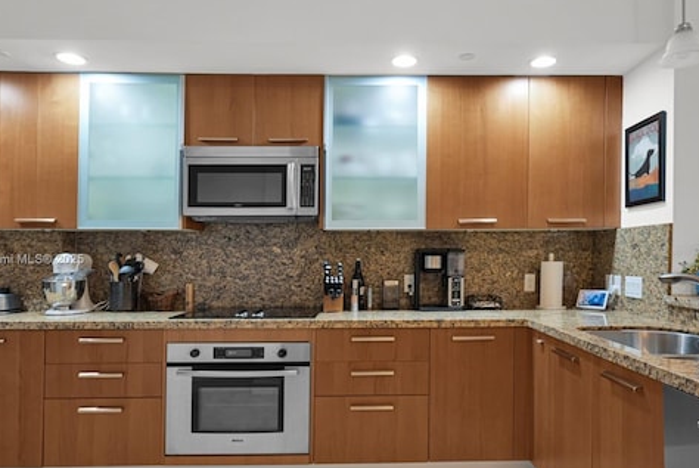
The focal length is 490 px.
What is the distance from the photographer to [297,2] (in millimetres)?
2535

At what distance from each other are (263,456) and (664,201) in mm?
2439

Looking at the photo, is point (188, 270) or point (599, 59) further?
point (188, 270)

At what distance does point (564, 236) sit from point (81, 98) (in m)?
3.05

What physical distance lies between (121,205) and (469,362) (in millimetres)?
2146

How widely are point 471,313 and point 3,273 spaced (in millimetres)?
2896

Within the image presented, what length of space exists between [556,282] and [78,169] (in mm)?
2933

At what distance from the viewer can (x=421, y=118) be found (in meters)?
2.88

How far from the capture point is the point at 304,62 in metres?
2.74

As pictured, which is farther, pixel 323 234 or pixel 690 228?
pixel 323 234

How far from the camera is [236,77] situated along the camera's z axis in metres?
2.90

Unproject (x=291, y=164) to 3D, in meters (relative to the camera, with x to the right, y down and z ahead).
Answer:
(-0.32, -0.39, 2.79)

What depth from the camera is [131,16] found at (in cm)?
254

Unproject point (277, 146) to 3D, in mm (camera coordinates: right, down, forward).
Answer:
(-408, -497, 2852)

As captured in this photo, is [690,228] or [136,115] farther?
[136,115]

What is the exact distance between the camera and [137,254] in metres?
3.12

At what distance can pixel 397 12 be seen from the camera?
8.25 feet

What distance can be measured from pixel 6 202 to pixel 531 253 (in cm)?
317

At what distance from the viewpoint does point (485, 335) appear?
99.8 inches

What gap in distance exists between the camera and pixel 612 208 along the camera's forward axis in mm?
2810

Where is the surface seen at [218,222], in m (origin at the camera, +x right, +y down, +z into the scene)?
(-0.83, -0.07, 3.15)
